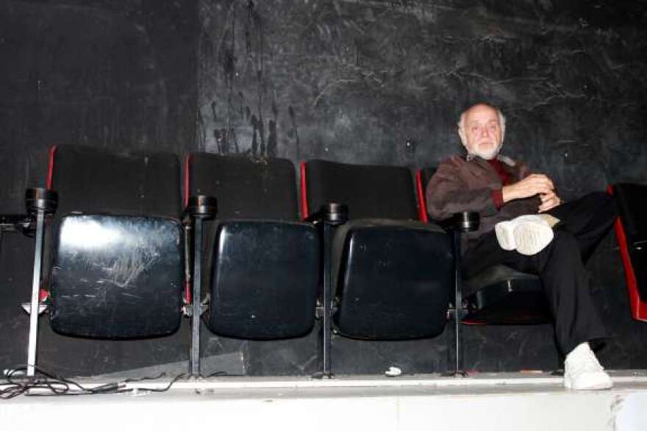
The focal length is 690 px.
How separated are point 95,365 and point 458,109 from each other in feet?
5.94

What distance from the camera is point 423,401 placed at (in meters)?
1.50

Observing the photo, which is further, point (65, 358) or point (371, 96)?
point (371, 96)

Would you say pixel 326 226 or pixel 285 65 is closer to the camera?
pixel 326 226

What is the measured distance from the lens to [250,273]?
1.96 metres

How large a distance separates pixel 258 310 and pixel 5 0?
64.0 inches

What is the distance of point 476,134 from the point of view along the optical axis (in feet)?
8.37

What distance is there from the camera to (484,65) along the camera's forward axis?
3.12 meters

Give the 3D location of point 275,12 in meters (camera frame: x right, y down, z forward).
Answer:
(-0.20, -0.85, 2.91)

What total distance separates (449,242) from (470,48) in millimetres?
1294

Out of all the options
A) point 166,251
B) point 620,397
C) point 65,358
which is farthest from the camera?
point 65,358

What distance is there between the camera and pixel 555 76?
319cm

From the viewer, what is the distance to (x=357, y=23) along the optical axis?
3004 millimetres

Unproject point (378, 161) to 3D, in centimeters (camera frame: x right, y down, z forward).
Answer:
(23, -23, 291)

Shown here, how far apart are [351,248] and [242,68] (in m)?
1.14

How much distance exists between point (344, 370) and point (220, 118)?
1102mm

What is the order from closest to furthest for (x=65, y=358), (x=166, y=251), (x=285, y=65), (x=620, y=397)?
(x=620, y=397) < (x=166, y=251) < (x=65, y=358) < (x=285, y=65)

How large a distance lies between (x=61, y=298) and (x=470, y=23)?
85.1 inches

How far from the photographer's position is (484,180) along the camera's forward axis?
2.45 meters

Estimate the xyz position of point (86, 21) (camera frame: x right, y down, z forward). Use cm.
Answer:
(-92, -75, 270)

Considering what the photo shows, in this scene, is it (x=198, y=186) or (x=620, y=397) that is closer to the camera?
(x=620, y=397)

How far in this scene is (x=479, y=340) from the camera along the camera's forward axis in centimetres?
284

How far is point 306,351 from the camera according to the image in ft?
8.75
